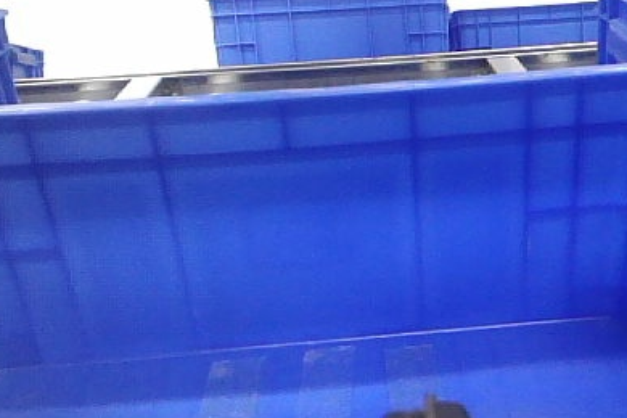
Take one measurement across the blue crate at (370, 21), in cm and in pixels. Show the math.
Physical span: about 36.9 cm
Edges: (214, 32), (447, 19)
Span in pixels = sqrt((447 - 214)^2 + (32 - 19)^2) = 233 px
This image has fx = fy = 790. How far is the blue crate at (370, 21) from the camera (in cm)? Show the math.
Depth = focal length * physical span / span in pixels = 790 * 36.9 / 233 = 125.1 cm
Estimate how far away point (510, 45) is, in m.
1.535
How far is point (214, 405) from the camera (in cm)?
42.6
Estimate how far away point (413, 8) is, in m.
1.261
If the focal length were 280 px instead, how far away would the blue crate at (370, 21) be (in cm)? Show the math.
Depth = focal length * physical span / span in pixels = 280 * 36.9 / 233 = 44.3 cm
